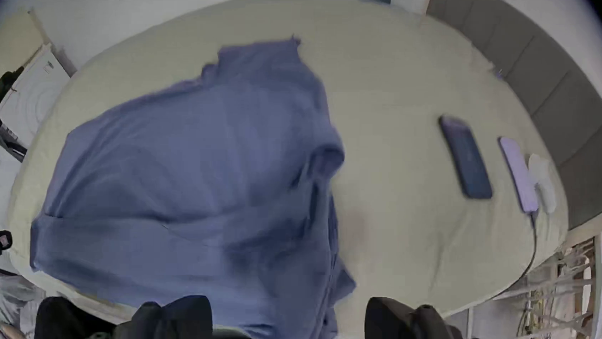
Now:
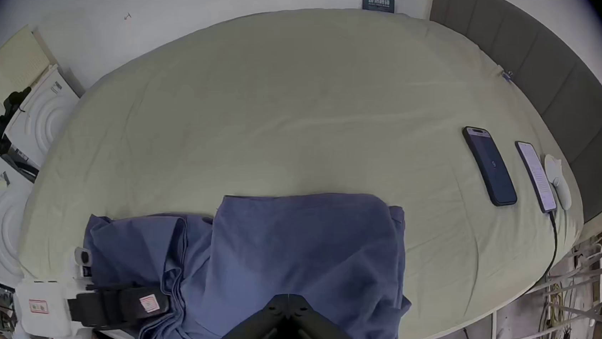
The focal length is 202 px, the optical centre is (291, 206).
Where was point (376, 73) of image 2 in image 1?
[355, 60]
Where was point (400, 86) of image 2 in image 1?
[378, 74]
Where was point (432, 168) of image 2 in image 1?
[399, 153]
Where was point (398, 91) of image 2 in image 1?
[375, 78]
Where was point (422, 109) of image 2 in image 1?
[397, 96]
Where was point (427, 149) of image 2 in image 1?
[396, 135]
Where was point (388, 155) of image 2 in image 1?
[353, 137]
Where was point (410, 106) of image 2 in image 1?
[385, 92]
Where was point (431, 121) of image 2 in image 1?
[405, 109]
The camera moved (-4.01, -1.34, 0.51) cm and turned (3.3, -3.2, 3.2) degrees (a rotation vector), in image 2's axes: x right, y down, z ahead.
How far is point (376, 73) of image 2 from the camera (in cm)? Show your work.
Same point in image 1: (355, 60)
Lens distortion: too large to triangulate
Depth ≈ 32.2 cm
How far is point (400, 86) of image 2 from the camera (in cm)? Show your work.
Same point in image 1: (378, 74)
Lens distortion: too large to triangulate
Depth ≈ 30.3 cm
